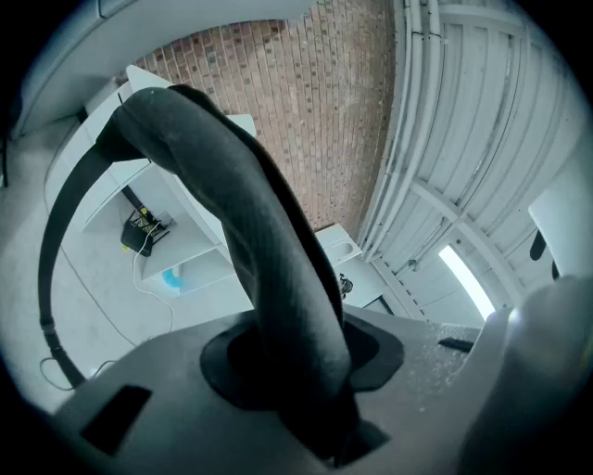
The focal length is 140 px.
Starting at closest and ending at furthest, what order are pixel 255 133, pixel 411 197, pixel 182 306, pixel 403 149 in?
pixel 255 133
pixel 403 149
pixel 182 306
pixel 411 197

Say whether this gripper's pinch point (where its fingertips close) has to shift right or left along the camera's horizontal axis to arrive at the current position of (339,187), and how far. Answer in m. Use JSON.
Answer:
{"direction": "right", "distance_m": 0.496}

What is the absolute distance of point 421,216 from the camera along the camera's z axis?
162.5 centimetres

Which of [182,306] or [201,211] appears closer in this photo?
[201,211]

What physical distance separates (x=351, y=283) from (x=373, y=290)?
1.132 metres

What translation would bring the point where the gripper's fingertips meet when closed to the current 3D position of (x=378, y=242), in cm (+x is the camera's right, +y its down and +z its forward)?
(137.1, 5.4, 208.7)

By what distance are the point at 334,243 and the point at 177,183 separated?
1702 mm

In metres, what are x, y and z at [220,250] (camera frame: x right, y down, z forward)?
(-0.452, 0.080, 0.753)

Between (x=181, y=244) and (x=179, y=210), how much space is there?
0.296 metres

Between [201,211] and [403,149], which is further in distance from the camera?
[403,149]

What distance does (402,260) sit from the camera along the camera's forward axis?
2.265 m

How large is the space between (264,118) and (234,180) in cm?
112.8

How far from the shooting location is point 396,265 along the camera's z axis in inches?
97.78

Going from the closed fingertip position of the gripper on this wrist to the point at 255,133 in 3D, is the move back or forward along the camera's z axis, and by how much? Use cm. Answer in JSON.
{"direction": "forward", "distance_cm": 62.9}

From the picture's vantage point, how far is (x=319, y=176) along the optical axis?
1373mm

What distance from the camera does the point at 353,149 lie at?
4.165ft

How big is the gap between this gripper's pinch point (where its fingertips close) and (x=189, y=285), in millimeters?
1252

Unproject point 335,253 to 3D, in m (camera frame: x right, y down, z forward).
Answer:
(0.483, 0.221, 1.728)

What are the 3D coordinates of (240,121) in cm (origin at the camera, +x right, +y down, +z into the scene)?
(-32.9, -65.9, 64.2)

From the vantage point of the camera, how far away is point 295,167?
3.940 feet

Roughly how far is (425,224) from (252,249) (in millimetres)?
2430

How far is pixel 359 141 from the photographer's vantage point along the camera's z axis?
1.216m

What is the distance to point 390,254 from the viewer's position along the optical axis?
2.530 meters

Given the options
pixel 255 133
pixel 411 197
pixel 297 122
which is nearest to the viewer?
pixel 255 133

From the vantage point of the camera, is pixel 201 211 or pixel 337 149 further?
pixel 337 149

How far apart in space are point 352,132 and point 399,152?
619mm

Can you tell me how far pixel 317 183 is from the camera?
1.422m
